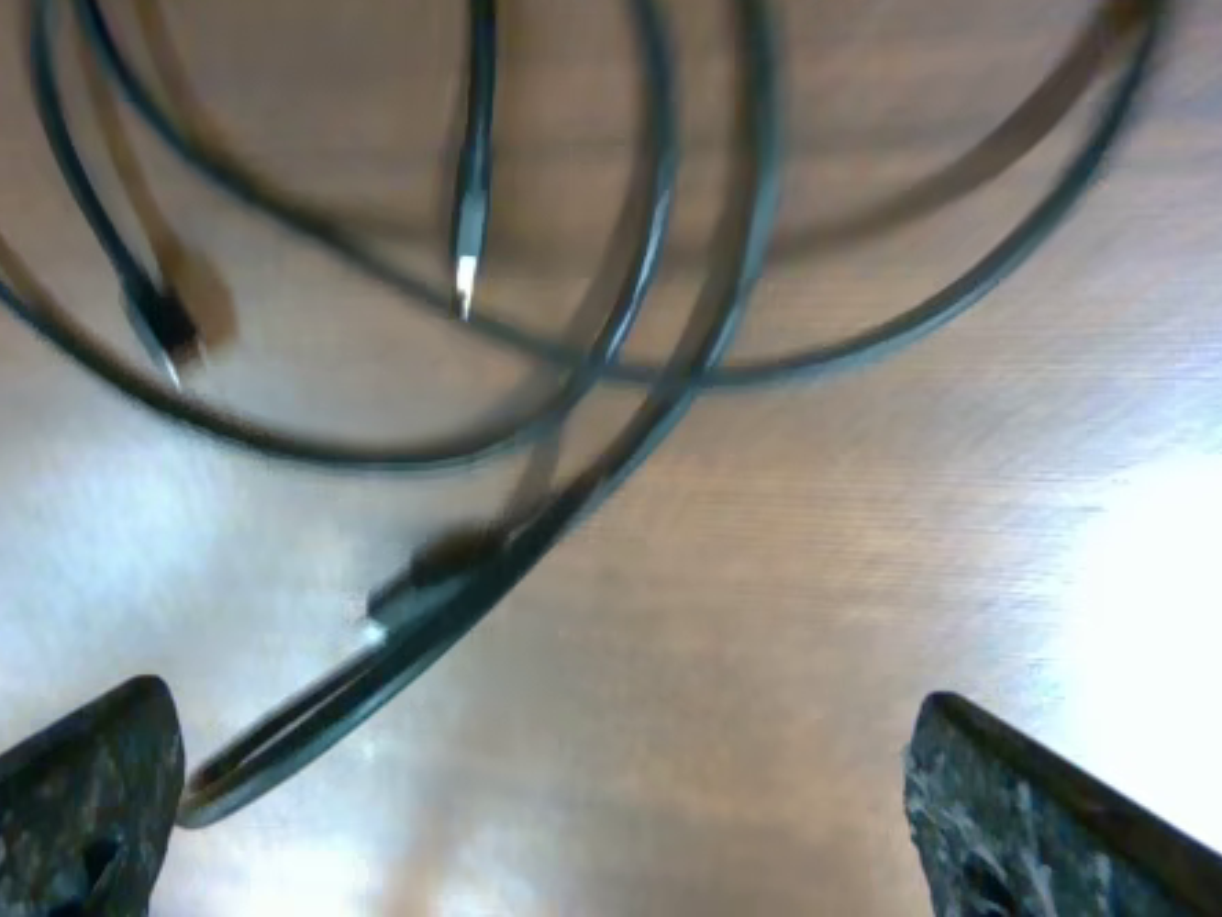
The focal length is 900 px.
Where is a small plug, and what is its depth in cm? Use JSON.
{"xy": [158, 312], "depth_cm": 25.8}
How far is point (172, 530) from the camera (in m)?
0.298
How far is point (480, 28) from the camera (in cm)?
20.0
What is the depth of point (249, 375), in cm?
26.1
